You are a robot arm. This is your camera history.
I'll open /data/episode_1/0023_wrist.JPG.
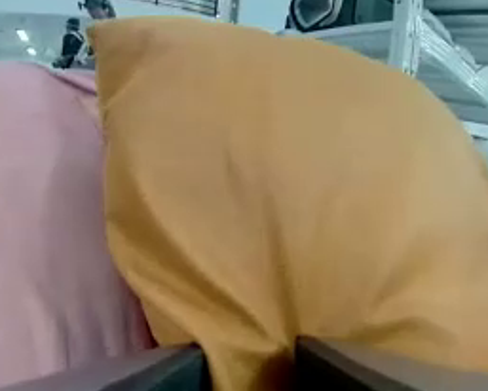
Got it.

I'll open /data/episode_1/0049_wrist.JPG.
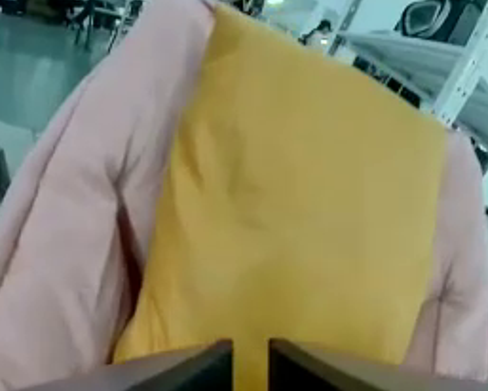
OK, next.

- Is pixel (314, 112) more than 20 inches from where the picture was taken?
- No.
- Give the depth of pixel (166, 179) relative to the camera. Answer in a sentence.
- Seen from the camera, pixel (166, 179) lies at a depth of 10.9 inches.
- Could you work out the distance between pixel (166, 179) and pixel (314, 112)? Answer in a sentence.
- The vector from pixel (166, 179) to pixel (314, 112) has a length of 6.4 inches.
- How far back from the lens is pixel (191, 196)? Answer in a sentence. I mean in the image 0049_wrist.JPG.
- By my estimate, pixel (191, 196) is 10.2 inches from the camera.
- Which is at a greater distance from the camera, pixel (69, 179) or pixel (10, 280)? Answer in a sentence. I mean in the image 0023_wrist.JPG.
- Between pixel (10, 280) and pixel (69, 179), the one that lies farther from the camera is pixel (69, 179).
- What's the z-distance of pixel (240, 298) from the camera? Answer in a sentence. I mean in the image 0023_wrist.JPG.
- The distance between the lens and pixel (240, 298) is 3.7 inches.
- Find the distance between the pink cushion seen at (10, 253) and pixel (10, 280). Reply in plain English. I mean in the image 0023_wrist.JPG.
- Straight-line distance, the pink cushion seen at (10, 253) to pixel (10, 280): 0.6 inches.
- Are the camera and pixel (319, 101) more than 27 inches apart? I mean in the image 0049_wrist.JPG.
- No.
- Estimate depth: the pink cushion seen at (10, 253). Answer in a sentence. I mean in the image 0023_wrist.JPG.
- By my estimate, the pink cushion seen at (10, 253) is 5.2 inches from the camera.
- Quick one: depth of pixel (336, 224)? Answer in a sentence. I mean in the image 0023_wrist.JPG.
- The distance between the lens and pixel (336, 224) is 4.3 inches.
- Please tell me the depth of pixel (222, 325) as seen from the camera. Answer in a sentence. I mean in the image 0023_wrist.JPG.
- Pixel (222, 325) appears at a camera distance of 3.6 inches.
